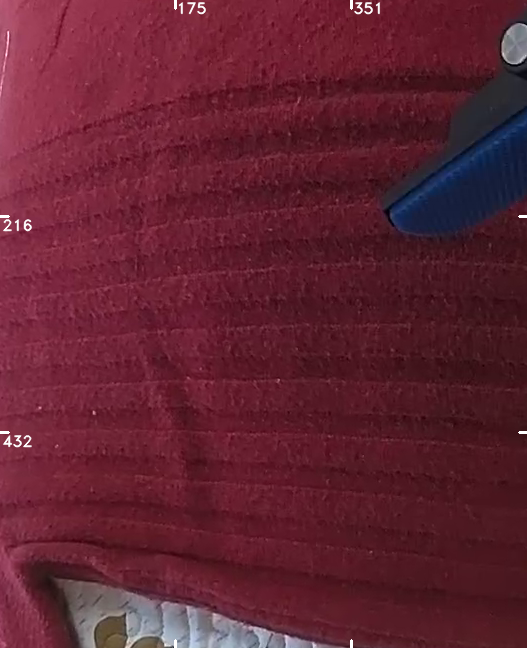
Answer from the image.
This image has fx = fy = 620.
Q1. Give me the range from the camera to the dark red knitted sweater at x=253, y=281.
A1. 0.253 m.

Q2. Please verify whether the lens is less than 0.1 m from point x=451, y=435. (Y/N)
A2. N.

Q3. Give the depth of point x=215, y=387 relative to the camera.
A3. 0.265 m.

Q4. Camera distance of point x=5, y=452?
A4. 0.308 m.

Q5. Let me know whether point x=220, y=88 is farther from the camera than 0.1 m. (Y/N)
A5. Y.

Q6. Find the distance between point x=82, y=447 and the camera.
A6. 0.289 m.

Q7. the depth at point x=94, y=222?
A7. 0.289 m.

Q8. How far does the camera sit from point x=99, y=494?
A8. 0.278 m.

